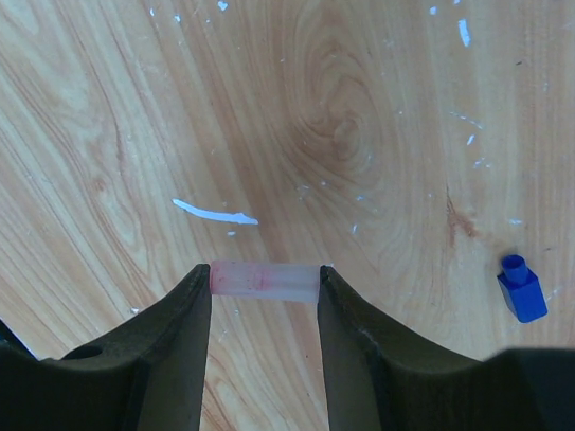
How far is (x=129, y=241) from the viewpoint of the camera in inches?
6.42

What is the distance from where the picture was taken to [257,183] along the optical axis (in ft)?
0.512

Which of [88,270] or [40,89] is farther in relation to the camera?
[88,270]

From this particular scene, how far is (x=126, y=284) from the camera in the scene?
17.3 centimetres

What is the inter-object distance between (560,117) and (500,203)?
0.038m

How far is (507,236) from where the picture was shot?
0.179 metres

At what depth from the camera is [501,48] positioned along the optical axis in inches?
5.52

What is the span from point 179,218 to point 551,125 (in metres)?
0.144

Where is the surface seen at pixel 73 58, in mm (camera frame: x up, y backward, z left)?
(50, -129, 69)

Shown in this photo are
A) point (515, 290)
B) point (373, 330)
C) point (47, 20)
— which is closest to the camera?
point (373, 330)

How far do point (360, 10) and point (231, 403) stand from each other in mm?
119

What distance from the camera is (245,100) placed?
14.0 centimetres

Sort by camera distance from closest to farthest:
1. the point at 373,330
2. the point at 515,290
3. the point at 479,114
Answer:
the point at 373,330 < the point at 479,114 < the point at 515,290

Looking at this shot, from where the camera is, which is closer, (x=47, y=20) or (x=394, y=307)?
(x=47, y=20)

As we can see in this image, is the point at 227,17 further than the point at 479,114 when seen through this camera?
No

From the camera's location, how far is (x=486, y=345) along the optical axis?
0.693ft

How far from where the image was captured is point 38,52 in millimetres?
127

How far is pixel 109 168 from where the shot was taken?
0.147 metres

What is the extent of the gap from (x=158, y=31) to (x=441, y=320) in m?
0.173

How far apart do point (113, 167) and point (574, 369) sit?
0.478 ft

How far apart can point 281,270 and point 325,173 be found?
4.1cm

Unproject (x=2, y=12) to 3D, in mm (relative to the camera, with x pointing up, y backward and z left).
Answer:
(62, -120, 86)

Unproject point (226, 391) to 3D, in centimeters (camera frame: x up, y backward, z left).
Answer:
(-2.5, -5.8, 0.9)
